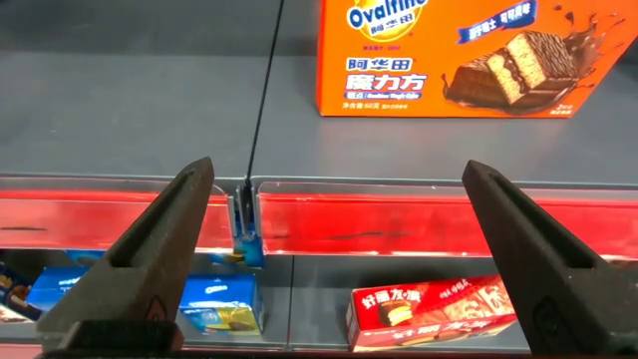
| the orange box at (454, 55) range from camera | 20 centimetres |
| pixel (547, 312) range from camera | 8 centimetres |
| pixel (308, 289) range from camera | 58 centimetres |
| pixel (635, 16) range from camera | 18 centimetres |
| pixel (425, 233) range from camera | 21 centimetres |
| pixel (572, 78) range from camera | 21 centimetres |
